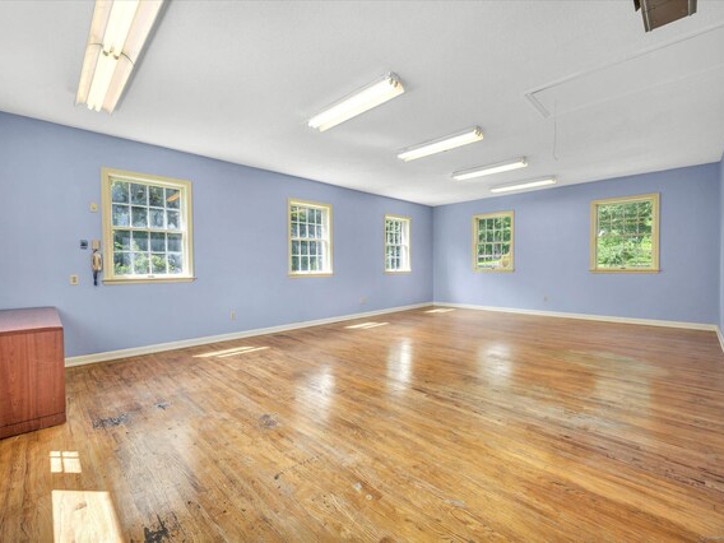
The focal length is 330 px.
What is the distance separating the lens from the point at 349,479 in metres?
1.79

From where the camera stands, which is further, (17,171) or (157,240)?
(157,240)

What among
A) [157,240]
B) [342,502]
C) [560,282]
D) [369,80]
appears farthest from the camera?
[560,282]

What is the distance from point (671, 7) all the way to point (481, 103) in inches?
66.5

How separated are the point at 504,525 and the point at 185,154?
5.37 metres

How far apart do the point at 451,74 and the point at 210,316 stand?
443 cm

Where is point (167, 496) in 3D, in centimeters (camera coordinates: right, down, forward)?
(-98, 113, 167)

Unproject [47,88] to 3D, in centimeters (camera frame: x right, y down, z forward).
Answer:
(-288, -168, 304)

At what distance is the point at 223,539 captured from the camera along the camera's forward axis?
1396 millimetres

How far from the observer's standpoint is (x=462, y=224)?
345 inches

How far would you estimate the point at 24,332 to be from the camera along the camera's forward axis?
2.37 m

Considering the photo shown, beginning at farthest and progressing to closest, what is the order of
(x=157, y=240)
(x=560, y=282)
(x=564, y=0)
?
(x=560, y=282) > (x=157, y=240) > (x=564, y=0)

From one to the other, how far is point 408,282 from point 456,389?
568 centimetres

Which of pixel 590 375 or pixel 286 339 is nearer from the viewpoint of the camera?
pixel 590 375

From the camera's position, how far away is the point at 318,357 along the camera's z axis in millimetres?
4197

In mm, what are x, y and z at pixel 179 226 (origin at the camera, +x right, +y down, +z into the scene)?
(-2638, -651, 4779)

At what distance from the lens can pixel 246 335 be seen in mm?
5399

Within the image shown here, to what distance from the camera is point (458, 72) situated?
2801 mm

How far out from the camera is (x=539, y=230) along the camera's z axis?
7461 mm

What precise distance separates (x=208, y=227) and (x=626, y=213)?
7.58m

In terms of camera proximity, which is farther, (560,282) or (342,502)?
(560,282)

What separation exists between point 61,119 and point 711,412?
6730 mm

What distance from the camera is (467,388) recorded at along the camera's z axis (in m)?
3.12
